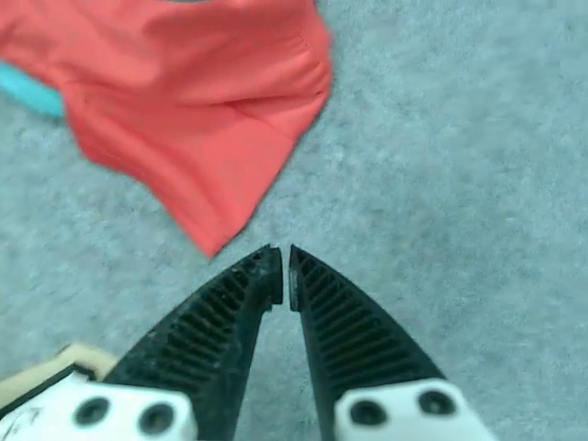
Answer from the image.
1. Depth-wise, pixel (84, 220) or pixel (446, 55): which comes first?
When pixel (84, 220) and pixel (446, 55) are compared by distance to the camera, the closer is pixel (84, 220).
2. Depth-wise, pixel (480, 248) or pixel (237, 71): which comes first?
When pixel (480, 248) and pixel (237, 71) are compared by distance to the camera, the closer is pixel (237, 71).
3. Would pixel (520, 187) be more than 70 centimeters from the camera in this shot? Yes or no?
no
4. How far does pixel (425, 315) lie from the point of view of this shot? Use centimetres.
The range from the camera to pixel (425, 315) is 31.3 centimeters.
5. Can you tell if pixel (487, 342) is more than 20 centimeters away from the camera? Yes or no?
yes
